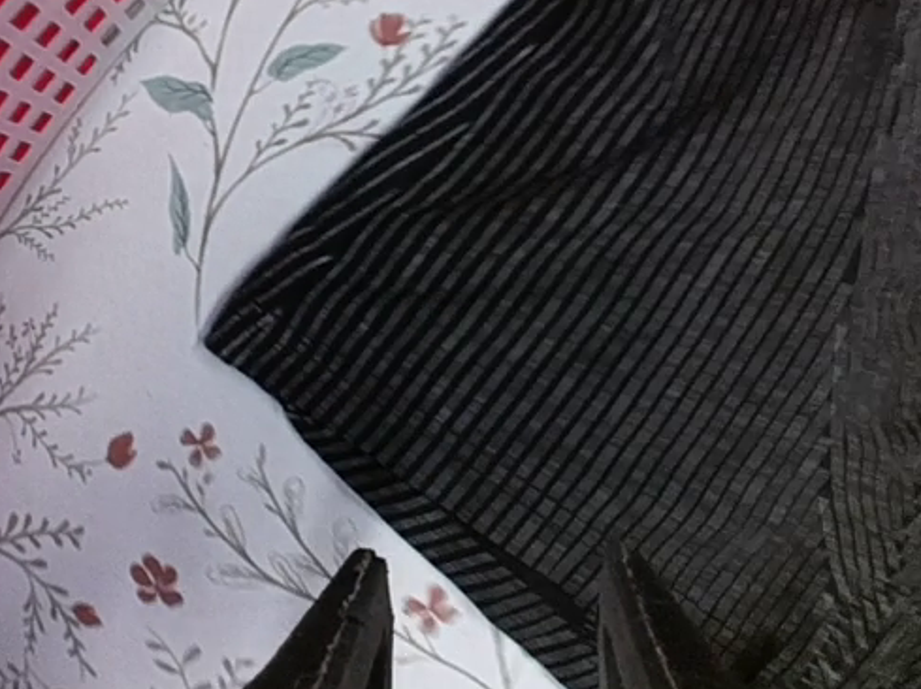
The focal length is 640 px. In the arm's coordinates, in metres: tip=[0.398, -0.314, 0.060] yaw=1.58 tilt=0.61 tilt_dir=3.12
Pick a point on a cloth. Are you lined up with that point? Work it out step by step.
Cloth: at (650, 243)
Where the gripper would land if lowered vertically: (491, 497)
Gap right in the picture ~ 0.043 m
Gap up in the picture ~ 0.065 m
Picture right, in the arm's axes = (cos(yaw), sin(yaw)) = (cos(1.58), sin(1.58)) = (-0.009, 1.000)
Picture up, in the arm's axes = (-sin(yaw), cos(yaw)) = (-1.000, -0.009)
Move = gap right * picture right + gap up * picture up = 0.043 * (-0.009, 1.000) + 0.065 * (-1.000, -0.009) = (-0.065, 0.042) m
New position = tip + move = (0.398, -0.314) + (-0.065, 0.042) = (0.333, -0.272) m
Distance to move = sqrt((-0.065)**2 + 0.042**2) = 0.077 m
Lined up (within 0.02 m)? 0.077 >= 0.02, so no
